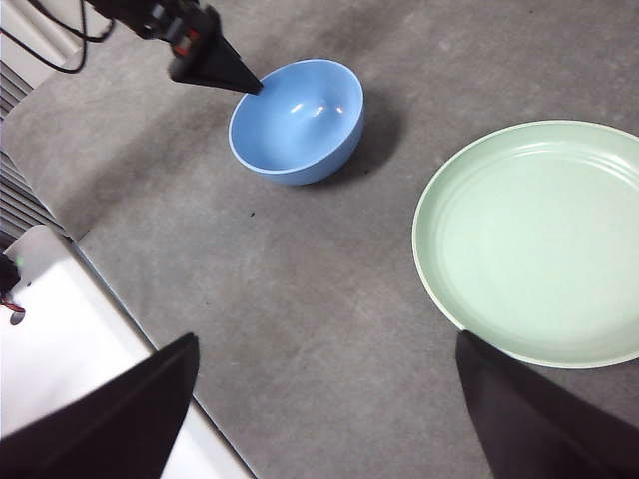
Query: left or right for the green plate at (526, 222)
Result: Right.
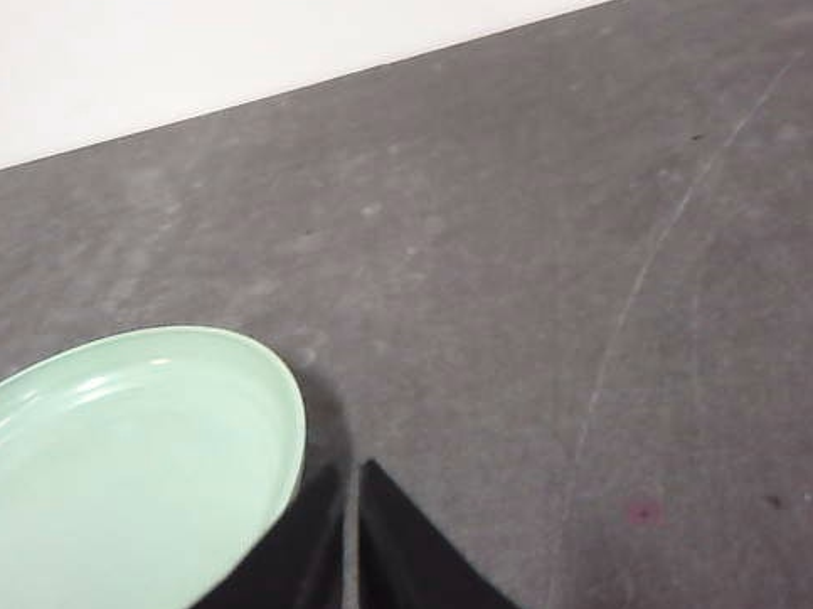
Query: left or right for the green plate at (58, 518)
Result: Left.
